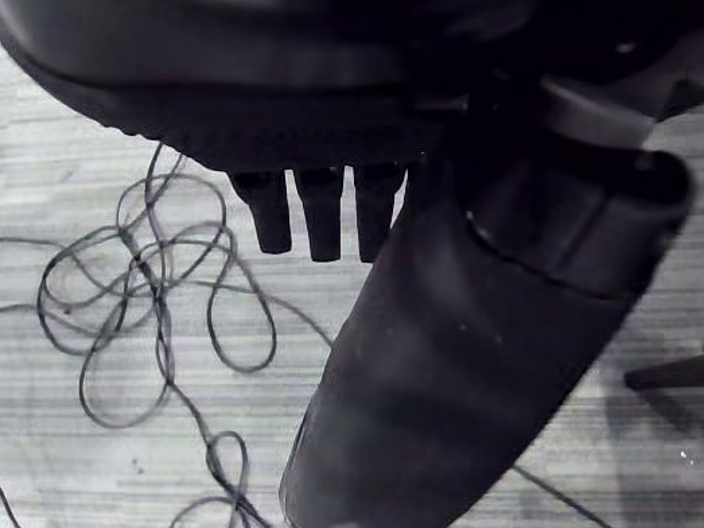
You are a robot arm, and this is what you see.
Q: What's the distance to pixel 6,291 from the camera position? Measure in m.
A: The picture puts pixel 6,291 at a depth of 0.752 m.
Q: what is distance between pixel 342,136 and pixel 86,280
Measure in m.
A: distance from pixel 342,136 to pixel 86,280 is roughly 0.826 m
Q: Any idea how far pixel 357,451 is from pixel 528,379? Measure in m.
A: The straight-line distance between pixel 357,451 and pixel 528,379 is 0.041 m.
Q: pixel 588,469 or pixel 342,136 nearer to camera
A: In this photo, of pixel 588,469 and pixel 342,136, the one closer to the camera is pixel 342,136.
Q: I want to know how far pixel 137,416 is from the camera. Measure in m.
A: The distance between the lens and pixel 137,416 is 0.654 m.
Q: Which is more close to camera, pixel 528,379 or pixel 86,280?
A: Of pixel 528,379 and pixel 86,280, the one in front from the camera's view is pixel 528,379.
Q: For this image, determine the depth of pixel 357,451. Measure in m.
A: Pixel 357,451 is at a depth of 0.081 m.
